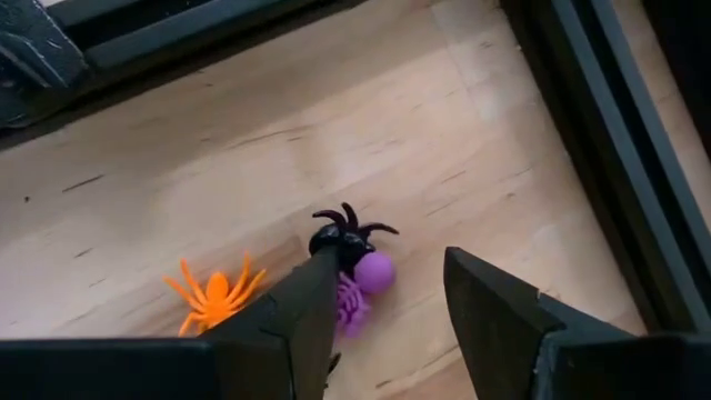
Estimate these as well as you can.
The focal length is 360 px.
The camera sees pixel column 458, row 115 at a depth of 12.1 cm.
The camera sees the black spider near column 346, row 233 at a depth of 11.3 cm.
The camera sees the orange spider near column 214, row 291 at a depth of 10.7 cm.
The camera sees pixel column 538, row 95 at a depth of 12.5 cm.
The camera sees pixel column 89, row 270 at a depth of 10.5 cm.
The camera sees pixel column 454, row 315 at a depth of 9.6 cm.
